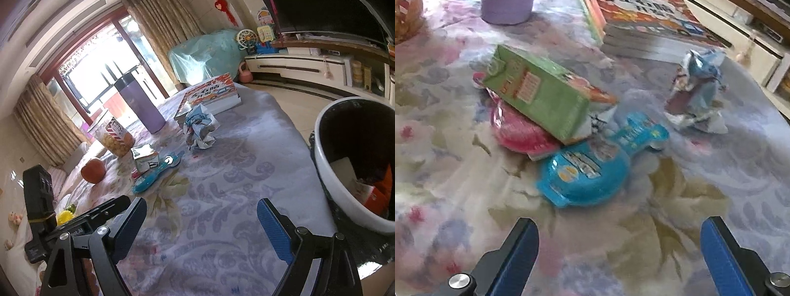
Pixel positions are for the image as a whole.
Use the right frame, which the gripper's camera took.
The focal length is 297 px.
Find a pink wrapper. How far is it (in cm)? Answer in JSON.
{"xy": [514, 131], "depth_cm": 17.9}
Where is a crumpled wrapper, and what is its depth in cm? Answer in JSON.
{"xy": [696, 92], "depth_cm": 24.2}
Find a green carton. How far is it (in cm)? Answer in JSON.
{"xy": [537, 92], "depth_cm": 18.0}
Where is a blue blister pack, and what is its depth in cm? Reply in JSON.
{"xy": [598, 162], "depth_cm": 18.2}
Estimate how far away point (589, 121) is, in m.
0.18
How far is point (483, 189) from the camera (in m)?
0.16
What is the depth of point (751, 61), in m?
1.25
